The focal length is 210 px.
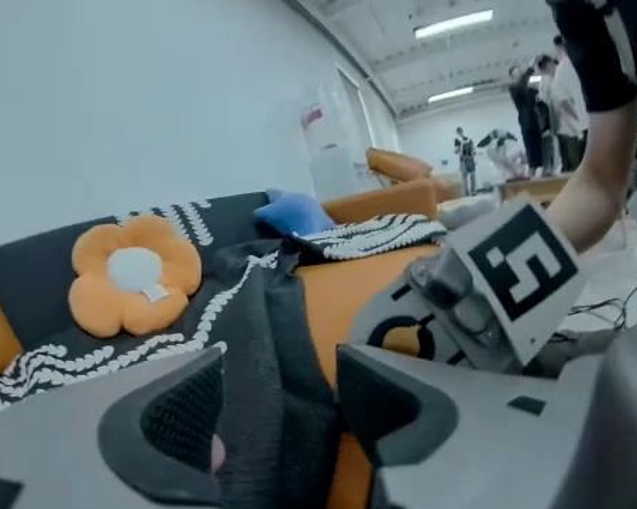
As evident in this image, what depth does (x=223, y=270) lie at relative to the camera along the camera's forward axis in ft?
1.489

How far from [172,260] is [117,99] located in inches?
22.48

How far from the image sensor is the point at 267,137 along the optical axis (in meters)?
0.951

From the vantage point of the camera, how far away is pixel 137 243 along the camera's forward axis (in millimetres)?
370

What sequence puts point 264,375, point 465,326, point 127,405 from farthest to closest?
point 264,375 > point 465,326 > point 127,405

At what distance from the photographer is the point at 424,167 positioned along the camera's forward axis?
1344mm

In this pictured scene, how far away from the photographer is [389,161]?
52.92 inches

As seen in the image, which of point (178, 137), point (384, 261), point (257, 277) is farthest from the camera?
point (178, 137)

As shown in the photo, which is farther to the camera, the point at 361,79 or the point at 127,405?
the point at 361,79

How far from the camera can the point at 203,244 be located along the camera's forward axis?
0.556 meters

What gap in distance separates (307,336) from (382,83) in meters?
5.093

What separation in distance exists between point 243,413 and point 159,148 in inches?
29.43

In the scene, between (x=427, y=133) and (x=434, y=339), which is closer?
(x=434, y=339)

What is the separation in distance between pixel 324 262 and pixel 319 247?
1.54 inches

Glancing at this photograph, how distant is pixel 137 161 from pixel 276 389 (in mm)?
698

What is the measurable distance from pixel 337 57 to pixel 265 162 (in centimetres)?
253.6

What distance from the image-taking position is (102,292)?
0.269 meters

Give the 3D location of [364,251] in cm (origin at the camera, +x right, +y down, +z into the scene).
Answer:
(11.1, -0.7, 51.7)

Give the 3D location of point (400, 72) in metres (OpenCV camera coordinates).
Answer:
(1.749, -3.449, 3.294)

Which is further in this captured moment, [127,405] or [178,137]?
[178,137]

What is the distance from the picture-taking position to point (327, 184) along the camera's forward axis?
4.080 feet

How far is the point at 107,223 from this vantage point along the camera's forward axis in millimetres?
365

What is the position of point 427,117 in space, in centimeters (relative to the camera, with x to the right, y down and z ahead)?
(263.1, -307.5, 424.2)
